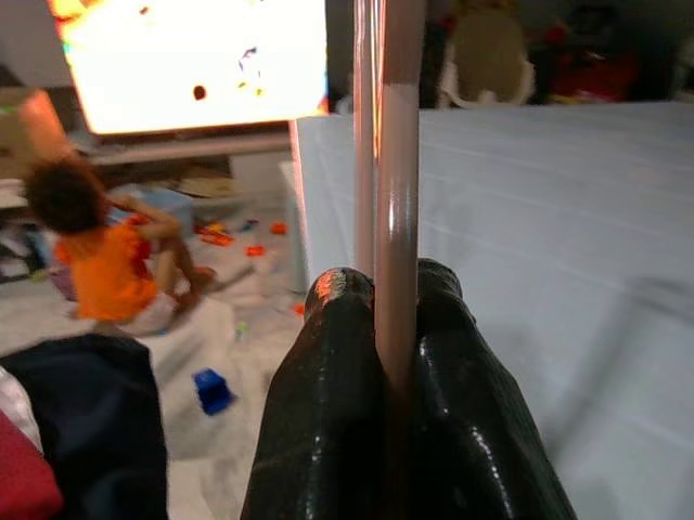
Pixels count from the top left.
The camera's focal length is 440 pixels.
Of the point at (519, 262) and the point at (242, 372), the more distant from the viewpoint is the point at (242, 372).
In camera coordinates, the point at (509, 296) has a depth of 292 mm.
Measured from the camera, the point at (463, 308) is 73 mm away.
